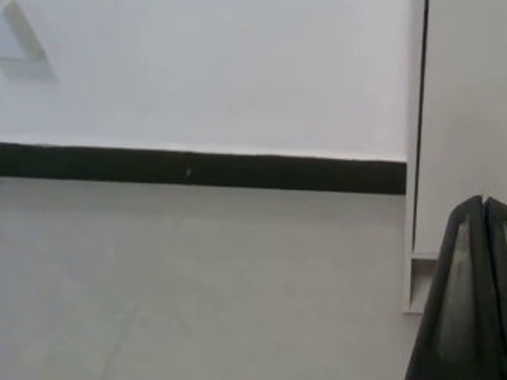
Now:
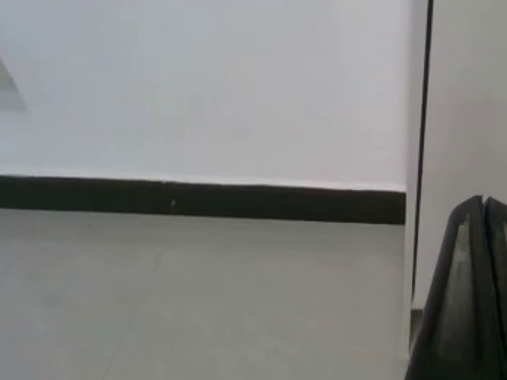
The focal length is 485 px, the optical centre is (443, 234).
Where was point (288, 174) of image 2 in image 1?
[296, 144]
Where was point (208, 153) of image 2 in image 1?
[222, 124]
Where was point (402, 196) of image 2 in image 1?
[403, 166]
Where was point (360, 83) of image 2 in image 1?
[365, 56]
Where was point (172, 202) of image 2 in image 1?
[188, 172]
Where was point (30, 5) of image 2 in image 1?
out of view
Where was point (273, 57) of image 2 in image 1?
[285, 30]
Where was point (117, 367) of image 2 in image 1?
[141, 318]
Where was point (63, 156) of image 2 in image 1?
[86, 127]
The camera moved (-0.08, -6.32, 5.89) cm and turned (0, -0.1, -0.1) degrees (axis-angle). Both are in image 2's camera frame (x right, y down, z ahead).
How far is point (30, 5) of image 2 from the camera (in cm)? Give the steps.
In image 1: out of view, so can't triangulate
Estimated depth ≈ 62.3 cm
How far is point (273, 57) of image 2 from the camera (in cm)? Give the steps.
In image 1: (285, 30)
Lens distortion: small
Corrected for the turn = (285, 30) rotated by (0, 0.1, 0.1) degrees = (286, 30)
Parallax in y = 30 - 57 = -27 px
Pixels from centre = 30 - 234 = -204 px
Depth = (focal length × move down - pixels from centre × move ahead) / parallax = (485 × (-6.32) - (-204) × 5.89) / (-27) = (-3065.2 - (-1201.56)) / (-27) = -1863.64 / (-27) = 69.0 cm
